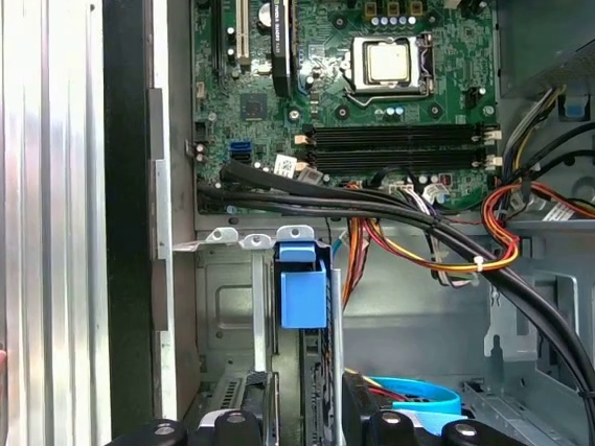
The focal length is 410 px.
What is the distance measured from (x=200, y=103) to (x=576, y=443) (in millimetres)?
349

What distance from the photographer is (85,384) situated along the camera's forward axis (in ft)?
1.13

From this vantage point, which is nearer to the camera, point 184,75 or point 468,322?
point 184,75

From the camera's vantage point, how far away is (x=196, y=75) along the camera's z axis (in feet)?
1.08

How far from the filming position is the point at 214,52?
328 millimetres

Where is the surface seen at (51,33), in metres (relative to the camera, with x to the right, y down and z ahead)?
(-0.212, -0.163, 0.346)

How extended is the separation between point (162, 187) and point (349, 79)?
8.19 inches

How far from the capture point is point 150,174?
17.6 centimetres

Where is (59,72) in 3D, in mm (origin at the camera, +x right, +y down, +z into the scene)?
(-205, -130, 346)

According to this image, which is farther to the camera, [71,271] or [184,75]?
[71,271]

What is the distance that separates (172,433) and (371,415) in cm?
5.3

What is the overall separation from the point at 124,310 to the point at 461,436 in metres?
0.14

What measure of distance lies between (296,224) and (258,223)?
32 mm

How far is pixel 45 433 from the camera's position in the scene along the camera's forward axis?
13.49 inches

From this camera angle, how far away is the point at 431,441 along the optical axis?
105 mm

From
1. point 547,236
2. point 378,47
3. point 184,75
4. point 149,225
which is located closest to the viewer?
point 149,225

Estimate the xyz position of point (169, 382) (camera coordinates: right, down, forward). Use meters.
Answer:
(-0.056, 0.071, 0.180)

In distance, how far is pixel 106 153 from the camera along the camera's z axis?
0.17 meters

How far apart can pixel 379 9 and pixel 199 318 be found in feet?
0.95

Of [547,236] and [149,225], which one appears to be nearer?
[149,225]

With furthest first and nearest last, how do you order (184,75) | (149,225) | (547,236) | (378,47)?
(378,47) → (184,75) → (547,236) → (149,225)

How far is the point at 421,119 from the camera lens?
0.34 meters

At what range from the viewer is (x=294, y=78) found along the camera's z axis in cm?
30.7
